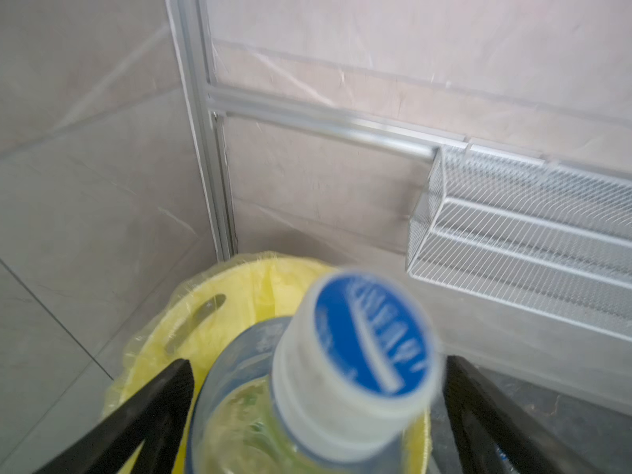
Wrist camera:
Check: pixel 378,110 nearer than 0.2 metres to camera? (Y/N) N.
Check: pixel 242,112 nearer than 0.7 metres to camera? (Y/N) Y.
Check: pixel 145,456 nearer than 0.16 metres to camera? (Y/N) Y.
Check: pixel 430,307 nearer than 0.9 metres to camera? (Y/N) Y.
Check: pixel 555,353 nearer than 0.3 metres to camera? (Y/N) N.
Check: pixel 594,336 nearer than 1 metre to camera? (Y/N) Y.
